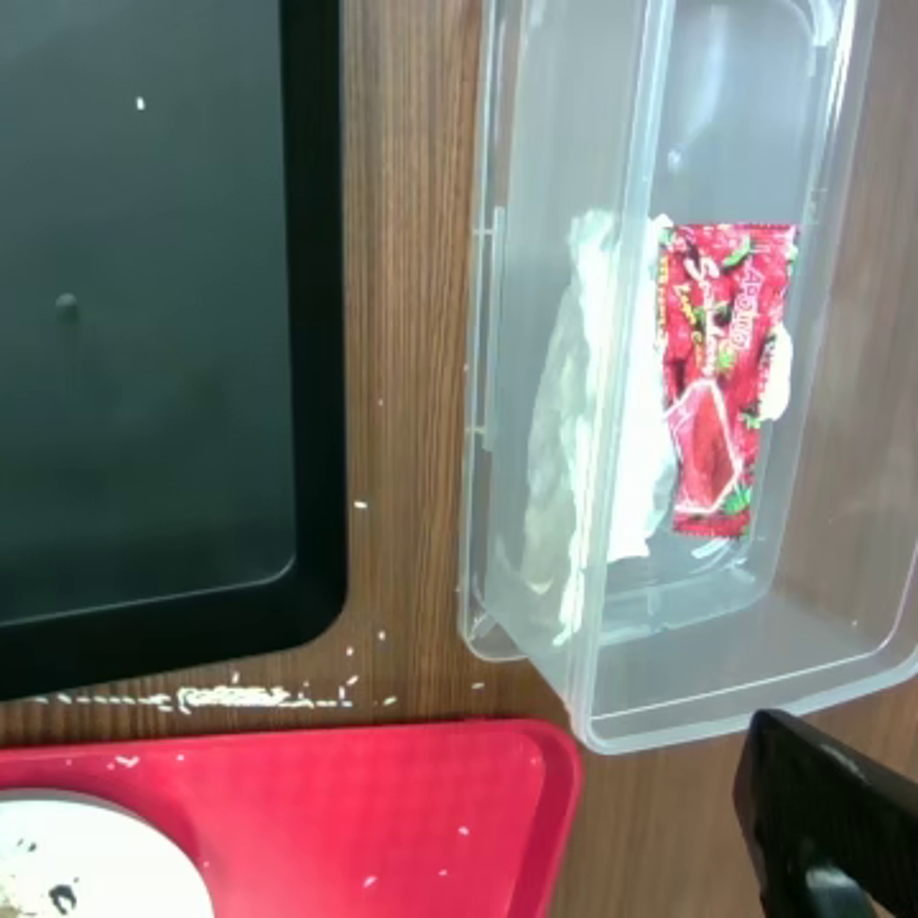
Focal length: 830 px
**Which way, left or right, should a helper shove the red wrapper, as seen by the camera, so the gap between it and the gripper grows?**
Right.

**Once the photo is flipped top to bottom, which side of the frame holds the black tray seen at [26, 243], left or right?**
Left.

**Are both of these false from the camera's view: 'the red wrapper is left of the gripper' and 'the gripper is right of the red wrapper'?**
Yes.

